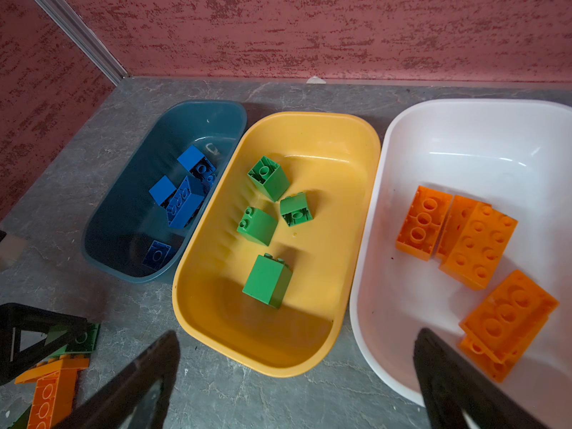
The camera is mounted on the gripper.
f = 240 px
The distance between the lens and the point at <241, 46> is 440 millimetres.
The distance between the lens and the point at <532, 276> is 206 millimetres.
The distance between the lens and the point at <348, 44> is 357 millimetres.
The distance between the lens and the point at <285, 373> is 175 millimetres.
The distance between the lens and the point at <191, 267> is 251 millimetres.
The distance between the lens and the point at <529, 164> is 234 millimetres.
